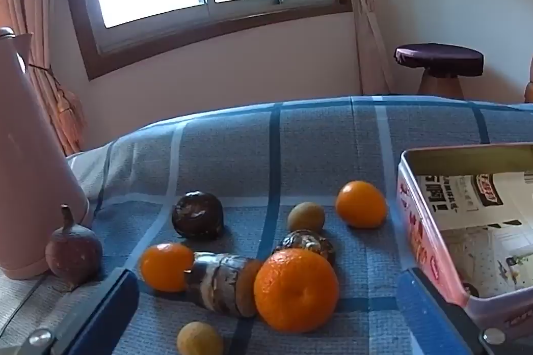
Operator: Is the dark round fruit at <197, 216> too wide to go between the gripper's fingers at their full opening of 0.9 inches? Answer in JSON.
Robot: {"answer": true}
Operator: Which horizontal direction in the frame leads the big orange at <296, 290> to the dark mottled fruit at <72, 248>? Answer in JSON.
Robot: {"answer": "left"}
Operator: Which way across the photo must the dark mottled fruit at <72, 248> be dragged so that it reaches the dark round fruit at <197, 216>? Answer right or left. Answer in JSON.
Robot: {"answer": "right"}
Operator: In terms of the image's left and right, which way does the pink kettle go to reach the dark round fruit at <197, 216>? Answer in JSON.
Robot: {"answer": "right"}
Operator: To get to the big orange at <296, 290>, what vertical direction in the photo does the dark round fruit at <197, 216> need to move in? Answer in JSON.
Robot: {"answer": "down"}
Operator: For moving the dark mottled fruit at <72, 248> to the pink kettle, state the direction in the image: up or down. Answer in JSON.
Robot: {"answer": "up"}
